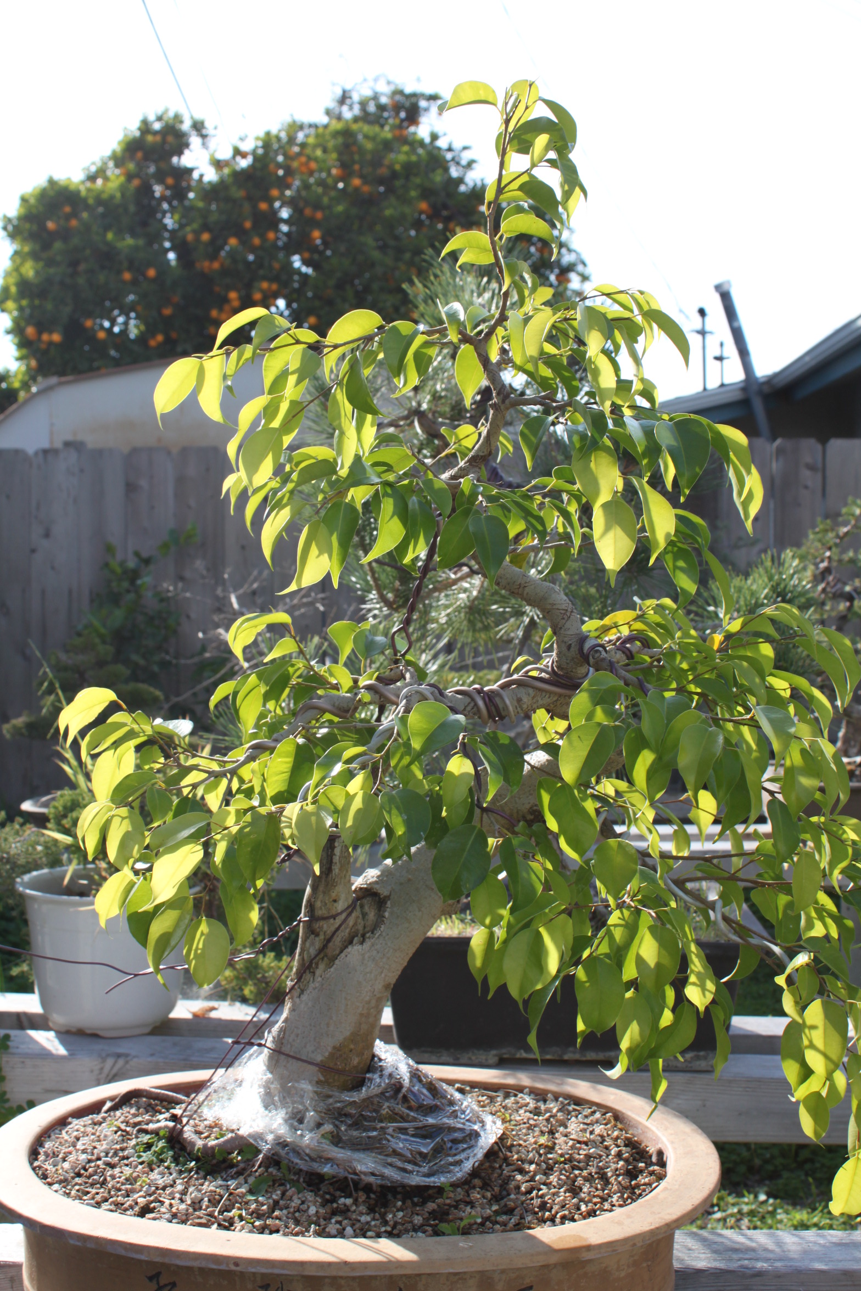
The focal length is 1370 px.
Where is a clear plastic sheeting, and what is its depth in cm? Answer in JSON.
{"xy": [358, 1122], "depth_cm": 106.5}
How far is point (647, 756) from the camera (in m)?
0.79
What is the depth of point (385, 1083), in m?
1.09
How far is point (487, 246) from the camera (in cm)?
87.4
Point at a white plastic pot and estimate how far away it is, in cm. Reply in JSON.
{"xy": [90, 980], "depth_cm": 152.8}
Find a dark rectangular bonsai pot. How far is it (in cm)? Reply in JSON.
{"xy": [499, 1020], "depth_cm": 151.5}
